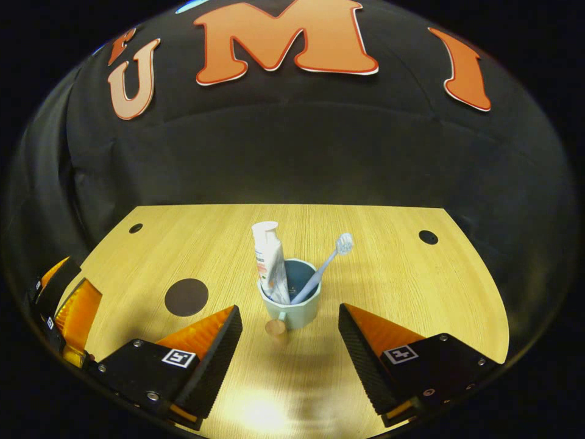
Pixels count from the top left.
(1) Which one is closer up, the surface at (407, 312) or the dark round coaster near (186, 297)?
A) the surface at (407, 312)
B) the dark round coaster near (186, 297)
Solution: A
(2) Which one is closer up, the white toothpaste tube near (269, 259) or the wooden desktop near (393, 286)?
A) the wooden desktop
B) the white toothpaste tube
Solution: B
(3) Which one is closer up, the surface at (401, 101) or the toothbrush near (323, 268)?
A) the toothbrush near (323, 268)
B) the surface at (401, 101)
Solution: A
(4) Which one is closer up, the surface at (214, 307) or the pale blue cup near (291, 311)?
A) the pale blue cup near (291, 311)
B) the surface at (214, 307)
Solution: A
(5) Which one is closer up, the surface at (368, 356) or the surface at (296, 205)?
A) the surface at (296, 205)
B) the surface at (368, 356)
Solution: B
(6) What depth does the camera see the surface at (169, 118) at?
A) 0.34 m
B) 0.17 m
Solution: A
